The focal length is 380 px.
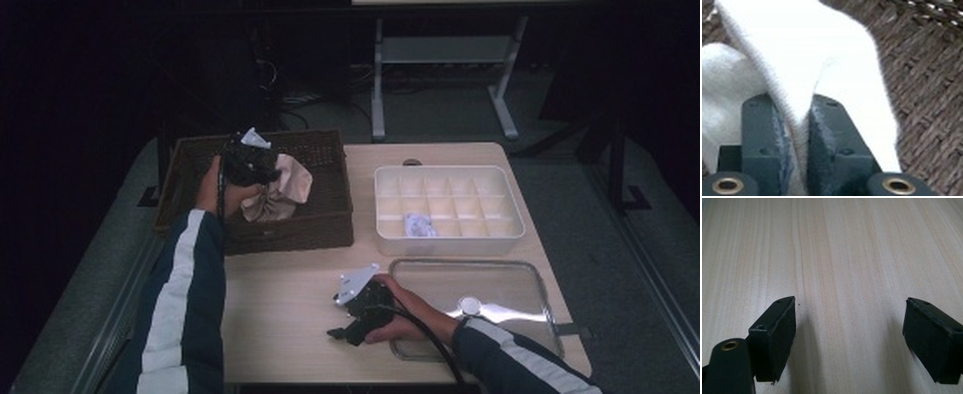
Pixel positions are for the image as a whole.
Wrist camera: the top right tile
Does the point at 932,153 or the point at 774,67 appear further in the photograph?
the point at 932,153

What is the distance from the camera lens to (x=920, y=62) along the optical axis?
25.1 cm

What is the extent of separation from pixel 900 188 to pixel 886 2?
0.689 ft

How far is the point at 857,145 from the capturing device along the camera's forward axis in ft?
0.28

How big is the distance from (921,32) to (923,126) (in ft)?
0.21

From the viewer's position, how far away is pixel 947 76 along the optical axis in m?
0.25

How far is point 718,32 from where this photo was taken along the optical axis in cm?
26.0

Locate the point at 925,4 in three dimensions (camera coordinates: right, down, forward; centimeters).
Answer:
(5.6, -5.8, 25.1)

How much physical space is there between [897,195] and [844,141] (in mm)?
19

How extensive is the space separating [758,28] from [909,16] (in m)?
0.17

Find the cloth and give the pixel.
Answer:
(797, 41)

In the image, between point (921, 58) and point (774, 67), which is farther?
point (921, 58)

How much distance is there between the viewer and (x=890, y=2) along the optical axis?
26.8 centimetres

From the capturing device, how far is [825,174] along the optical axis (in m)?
0.09

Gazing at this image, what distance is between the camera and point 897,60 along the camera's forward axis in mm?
252

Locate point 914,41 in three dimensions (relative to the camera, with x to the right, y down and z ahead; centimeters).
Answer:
(5.1, -3.6, 25.7)

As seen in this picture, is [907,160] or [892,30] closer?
[907,160]

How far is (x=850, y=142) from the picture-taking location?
0.09 m
